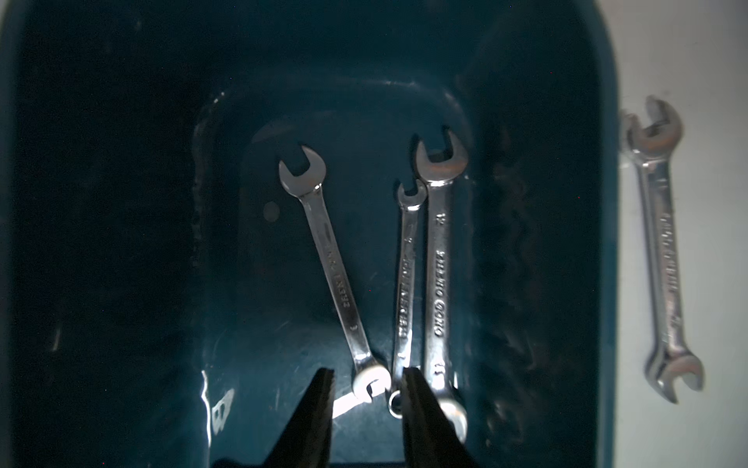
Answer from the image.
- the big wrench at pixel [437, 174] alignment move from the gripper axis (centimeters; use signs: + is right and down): 3.4, -5.2
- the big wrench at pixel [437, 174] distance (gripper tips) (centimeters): 9.1
